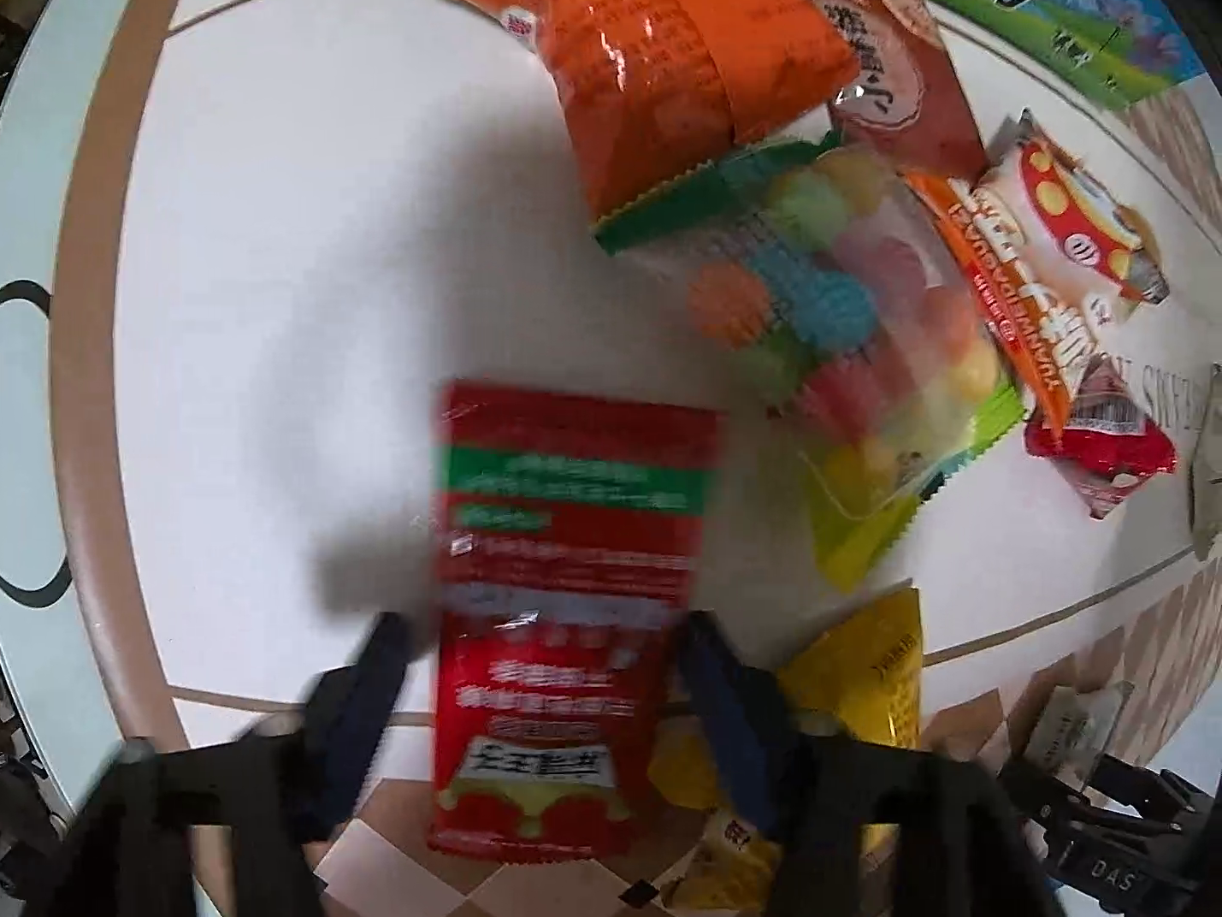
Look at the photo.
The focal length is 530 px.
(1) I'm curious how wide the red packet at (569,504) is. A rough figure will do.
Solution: 6 centimetres
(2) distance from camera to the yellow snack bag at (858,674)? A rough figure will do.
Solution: 11 centimetres
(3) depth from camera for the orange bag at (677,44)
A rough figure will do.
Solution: 8 centimetres
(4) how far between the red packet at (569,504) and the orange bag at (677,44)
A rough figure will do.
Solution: 10 centimetres
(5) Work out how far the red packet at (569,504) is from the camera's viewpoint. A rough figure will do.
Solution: 12 centimetres
